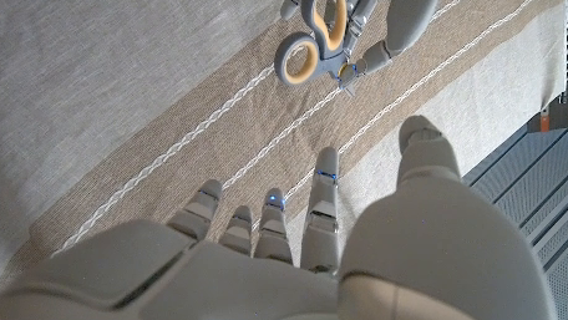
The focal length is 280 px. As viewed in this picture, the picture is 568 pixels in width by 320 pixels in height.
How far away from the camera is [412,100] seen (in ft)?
2.216

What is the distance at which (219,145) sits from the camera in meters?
0.559

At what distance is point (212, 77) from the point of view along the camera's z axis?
1.749 ft

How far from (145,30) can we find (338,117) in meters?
0.369

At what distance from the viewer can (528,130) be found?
1674 millimetres

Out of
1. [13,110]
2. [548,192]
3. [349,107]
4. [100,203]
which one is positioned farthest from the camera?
[548,192]

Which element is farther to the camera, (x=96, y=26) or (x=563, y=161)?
(x=563, y=161)

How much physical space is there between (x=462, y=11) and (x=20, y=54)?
84.6 cm

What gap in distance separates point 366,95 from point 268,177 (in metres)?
0.281

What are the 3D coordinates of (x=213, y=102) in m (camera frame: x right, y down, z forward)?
(-0.123, -0.093, 0.542)

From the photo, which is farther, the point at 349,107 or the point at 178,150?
the point at 349,107

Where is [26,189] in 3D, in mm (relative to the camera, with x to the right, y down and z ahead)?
(-377, 46, 470)

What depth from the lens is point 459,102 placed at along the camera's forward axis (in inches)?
28.64

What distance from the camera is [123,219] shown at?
0.527 meters

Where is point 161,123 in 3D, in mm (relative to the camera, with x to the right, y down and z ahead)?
(-205, -54, 520)

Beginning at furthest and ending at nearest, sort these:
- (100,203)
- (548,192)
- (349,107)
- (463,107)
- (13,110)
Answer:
(548,192) → (463,107) → (349,107) → (100,203) → (13,110)

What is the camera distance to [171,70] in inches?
20.13

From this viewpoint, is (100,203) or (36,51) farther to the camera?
(100,203)

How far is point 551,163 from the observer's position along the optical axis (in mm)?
1426

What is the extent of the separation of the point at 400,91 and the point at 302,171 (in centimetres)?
30.0

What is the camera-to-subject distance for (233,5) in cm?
52.2

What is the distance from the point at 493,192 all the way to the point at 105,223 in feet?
6.144

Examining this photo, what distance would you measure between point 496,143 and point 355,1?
2.590 ft
